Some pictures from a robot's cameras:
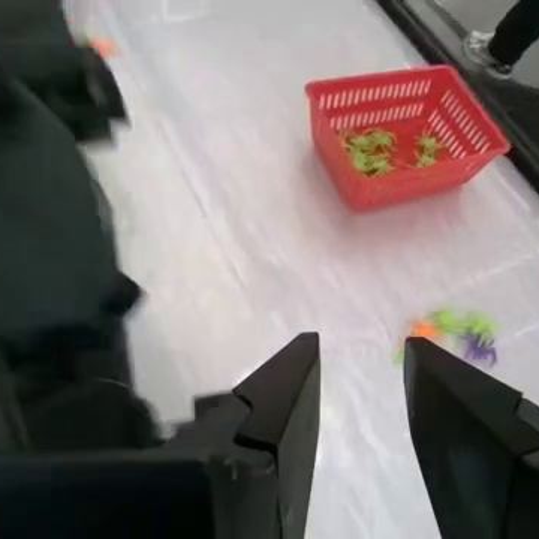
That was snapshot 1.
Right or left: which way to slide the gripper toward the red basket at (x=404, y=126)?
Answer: From the hand's current position, the red basket at (x=404, y=126) is to the right.
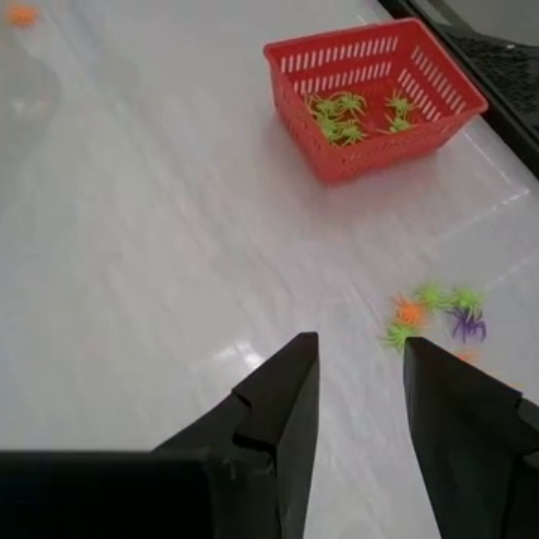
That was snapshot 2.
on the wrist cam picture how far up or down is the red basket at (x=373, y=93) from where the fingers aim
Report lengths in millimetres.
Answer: In the eye-in-hand camera, the up/down gap between the gripper's aim and the red basket at (x=373, y=93) is 51 mm up.
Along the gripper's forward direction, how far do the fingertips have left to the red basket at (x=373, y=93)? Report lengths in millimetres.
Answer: To be level with the red basket at (x=373, y=93), the gripper must still advance 377 mm.
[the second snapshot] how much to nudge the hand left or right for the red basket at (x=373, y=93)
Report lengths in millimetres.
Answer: The left/right displacement of the red basket at (x=373, y=93) relative to the tool tip is 33 mm to the right.
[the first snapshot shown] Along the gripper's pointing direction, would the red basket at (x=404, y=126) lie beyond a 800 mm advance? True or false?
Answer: False.
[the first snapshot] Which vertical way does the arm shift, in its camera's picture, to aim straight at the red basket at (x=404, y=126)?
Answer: In my own camera frame, to point at the red basket at (x=404, y=126) I have to go up.
